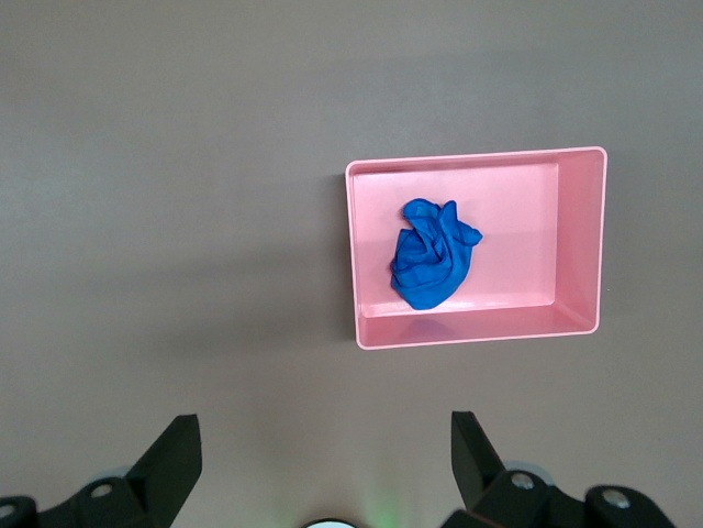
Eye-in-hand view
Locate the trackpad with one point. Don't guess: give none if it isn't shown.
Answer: none
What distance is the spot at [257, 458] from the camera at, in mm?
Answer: 689 millimeters
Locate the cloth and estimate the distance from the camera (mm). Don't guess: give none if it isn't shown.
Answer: [433, 253], 598 millimeters
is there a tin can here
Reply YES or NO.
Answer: NO
